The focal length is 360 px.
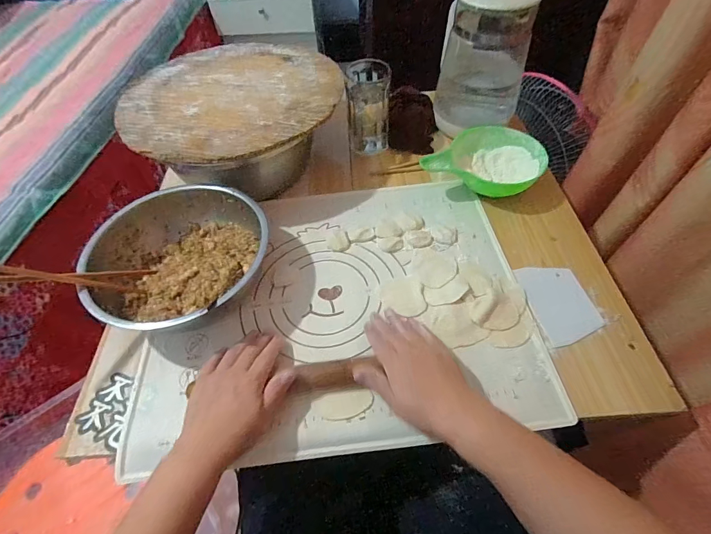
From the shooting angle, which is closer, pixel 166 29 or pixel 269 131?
pixel 269 131

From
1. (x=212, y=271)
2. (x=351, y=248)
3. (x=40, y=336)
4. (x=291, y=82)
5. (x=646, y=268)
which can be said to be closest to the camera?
(x=212, y=271)

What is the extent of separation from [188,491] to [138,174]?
0.822 meters

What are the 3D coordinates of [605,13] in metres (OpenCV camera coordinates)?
(0.514, -0.520, 0.740)

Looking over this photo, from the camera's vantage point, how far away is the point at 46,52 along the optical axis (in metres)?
1.092

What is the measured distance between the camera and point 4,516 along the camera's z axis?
545 millimetres

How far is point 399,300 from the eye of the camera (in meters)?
0.489

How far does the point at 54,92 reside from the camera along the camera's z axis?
0.922m

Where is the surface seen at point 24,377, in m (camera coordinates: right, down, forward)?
(-0.649, 0.216, 0.706)

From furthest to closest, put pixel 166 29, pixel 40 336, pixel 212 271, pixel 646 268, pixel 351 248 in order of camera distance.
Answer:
pixel 166 29, pixel 40 336, pixel 646 268, pixel 351 248, pixel 212 271

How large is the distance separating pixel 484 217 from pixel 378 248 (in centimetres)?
18.0

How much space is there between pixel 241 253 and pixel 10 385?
566 millimetres

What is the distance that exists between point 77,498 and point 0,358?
30.8 centimetres

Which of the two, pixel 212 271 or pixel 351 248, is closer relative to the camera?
pixel 212 271

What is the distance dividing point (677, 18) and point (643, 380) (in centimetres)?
49.8

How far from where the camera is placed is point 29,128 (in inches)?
33.06

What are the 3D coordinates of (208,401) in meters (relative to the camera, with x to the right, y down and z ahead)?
(-0.149, 0.136, 0.366)

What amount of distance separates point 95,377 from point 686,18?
0.907m

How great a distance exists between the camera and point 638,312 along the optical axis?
0.698 m

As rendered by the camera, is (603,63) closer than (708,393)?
No

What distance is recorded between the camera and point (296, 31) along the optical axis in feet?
5.188

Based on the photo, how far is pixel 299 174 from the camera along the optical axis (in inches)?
25.26

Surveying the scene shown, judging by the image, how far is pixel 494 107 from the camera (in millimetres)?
682
